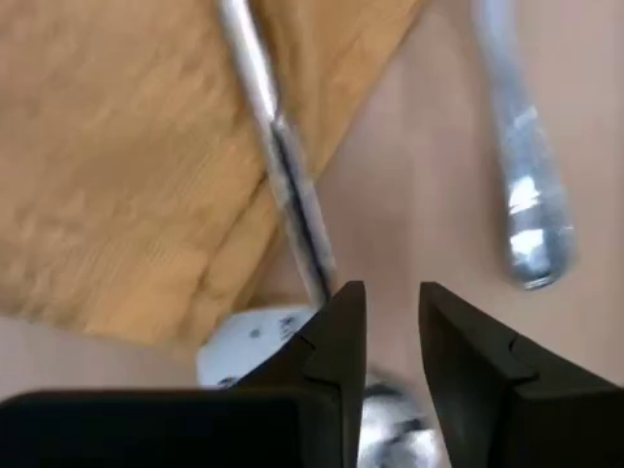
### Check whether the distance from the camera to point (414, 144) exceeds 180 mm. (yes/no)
No

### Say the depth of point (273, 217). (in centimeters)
The estimated depth of point (273, 217) from the camera is 11.9 cm.

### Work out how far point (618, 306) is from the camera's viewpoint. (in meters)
In camera coordinates, point (618, 306) has a depth of 0.135 m.

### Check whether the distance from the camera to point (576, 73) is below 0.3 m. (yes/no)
Yes

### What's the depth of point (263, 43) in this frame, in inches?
In this image, the depth of point (263, 43) is roughly 4.2 in.

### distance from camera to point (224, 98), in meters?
The depth of point (224, 98) is 0.110 m.

